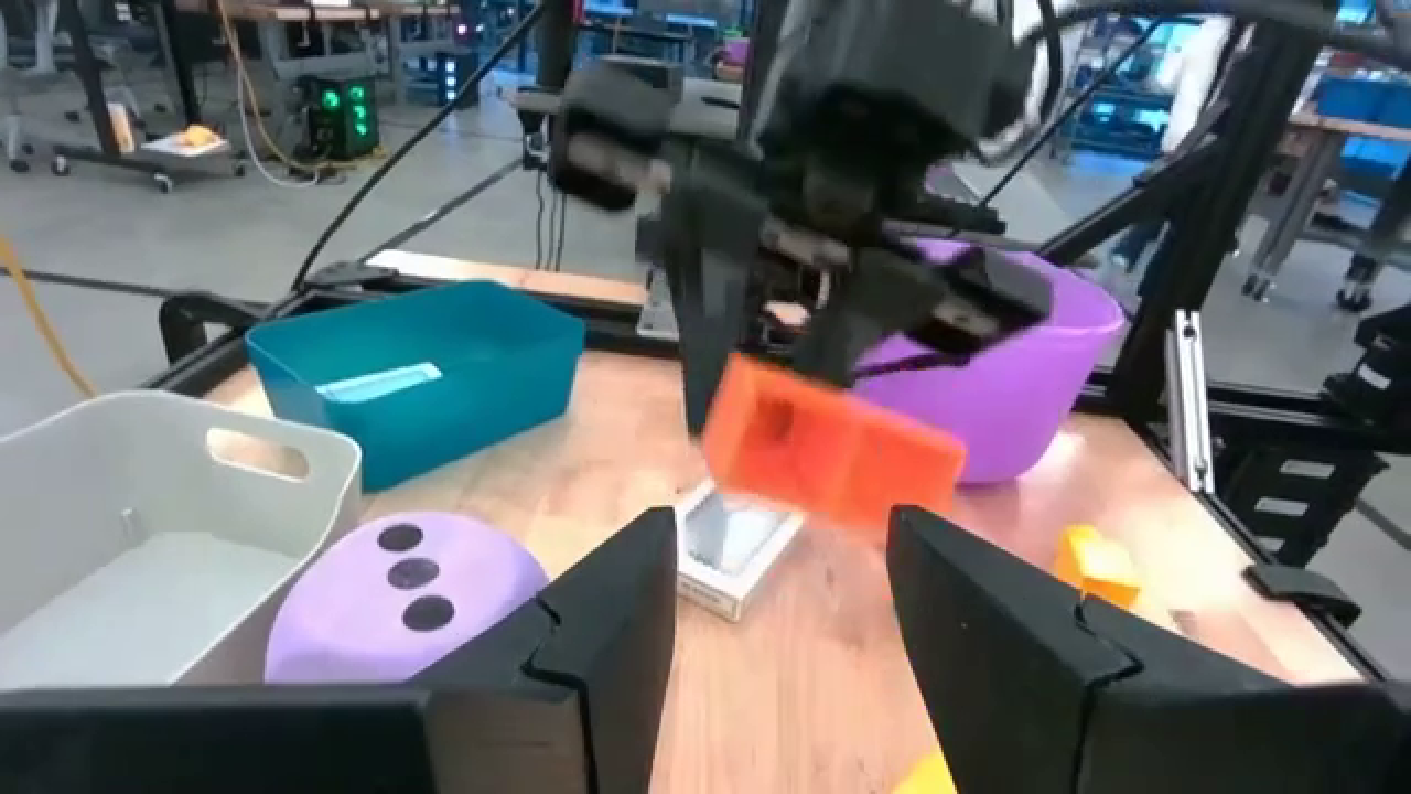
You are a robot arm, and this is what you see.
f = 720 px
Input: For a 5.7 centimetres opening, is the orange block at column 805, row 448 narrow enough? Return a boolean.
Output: True
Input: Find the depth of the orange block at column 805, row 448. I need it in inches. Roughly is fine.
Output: 8 inches
